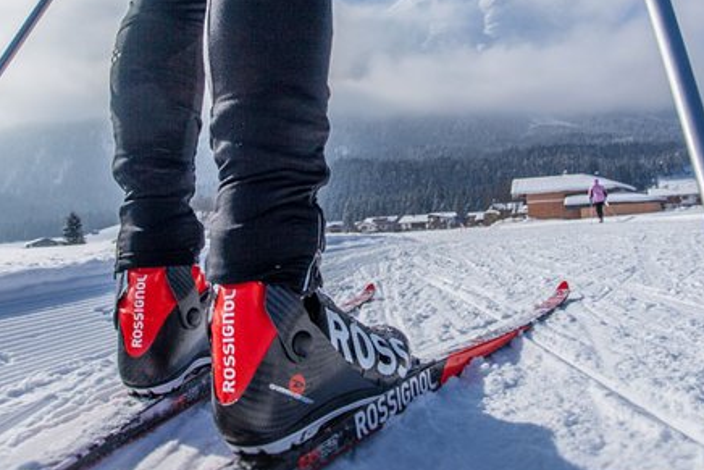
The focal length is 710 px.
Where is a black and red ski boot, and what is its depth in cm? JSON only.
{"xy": [293, 365], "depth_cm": 76.7}
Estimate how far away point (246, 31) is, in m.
0.748
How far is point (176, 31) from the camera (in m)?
1.082
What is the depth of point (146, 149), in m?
1.060
